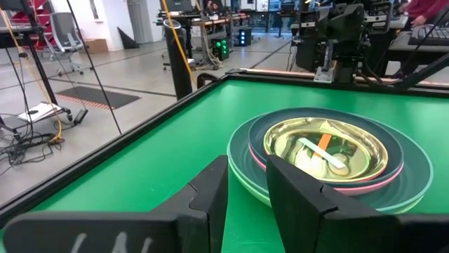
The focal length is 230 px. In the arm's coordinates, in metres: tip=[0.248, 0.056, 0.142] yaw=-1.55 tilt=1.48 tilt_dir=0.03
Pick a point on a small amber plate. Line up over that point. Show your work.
Small amber plate: pixel (326, 149)
Spot straight below the gripper: below the picture
Offset right in the picture ~ 0.131 m
Offset up in the picture ~ 0.194 m
Picture right, in the arm's axes = (cos(yaw), sin(yaw)) = (cos(-1.55), sin(-1.55)) = (0.021, -1.000)
Picture up, in the arm's axes = (-sin(yaw), cos(yaw)) = (1.000, 0.021)
Move = offset right * picture right + offset up * picture up = 0.131 * (0.021, -1.000) + 0.194 * (1.000, 0.021) = (0.197, -0.127) m
New position = tip + move = (0.248, 0.056) + (0.197, -0.127) = (0.445, -0.071) m
Length of the move = sqrt(0.197**2 + (-0.127)**2) = 0.234 m
Lined up before the move (within 0.02 m)? 0.234 >= 0.02, so no
